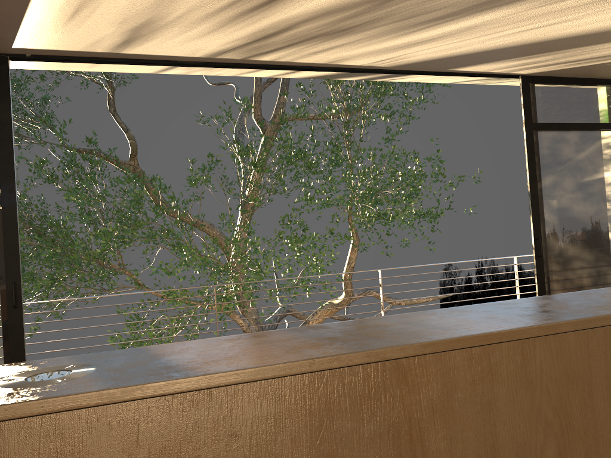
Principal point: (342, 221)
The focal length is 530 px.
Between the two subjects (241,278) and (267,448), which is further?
(241,278)

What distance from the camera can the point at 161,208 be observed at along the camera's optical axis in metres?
7.80

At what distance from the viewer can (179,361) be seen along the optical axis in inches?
34.9

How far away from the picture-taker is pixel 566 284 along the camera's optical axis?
190 inches

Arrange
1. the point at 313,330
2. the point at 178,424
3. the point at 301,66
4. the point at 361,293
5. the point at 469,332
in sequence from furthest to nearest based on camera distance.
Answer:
the point at 361,293, the point at 301,66, the point at 313,330, the point at 469,332, the point at 178,424

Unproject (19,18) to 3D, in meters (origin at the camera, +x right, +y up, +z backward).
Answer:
(-1.59, 1.00, -2.61)

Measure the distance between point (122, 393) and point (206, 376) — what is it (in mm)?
116

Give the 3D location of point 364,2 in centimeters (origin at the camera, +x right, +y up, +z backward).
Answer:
(10, 100, -241)

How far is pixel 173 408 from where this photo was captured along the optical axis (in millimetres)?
766

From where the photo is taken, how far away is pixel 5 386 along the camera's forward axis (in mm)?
796

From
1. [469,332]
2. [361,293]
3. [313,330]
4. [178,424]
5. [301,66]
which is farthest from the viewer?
[361,293]

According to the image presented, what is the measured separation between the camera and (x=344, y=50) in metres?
3.54

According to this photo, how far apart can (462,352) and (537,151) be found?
14.0 feet

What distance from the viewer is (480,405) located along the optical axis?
0.93m

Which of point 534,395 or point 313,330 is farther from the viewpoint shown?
point 313,330

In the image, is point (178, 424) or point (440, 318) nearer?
point (178, 424)

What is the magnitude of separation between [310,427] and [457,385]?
0.88ft

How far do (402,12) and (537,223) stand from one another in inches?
111

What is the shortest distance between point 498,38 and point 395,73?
1.33 metres

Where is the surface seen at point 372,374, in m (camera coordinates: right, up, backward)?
(0.05, -0.25, -0.87)

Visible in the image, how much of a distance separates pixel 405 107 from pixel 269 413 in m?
8.74

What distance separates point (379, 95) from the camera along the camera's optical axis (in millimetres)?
8780

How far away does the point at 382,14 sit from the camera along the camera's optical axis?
262cm
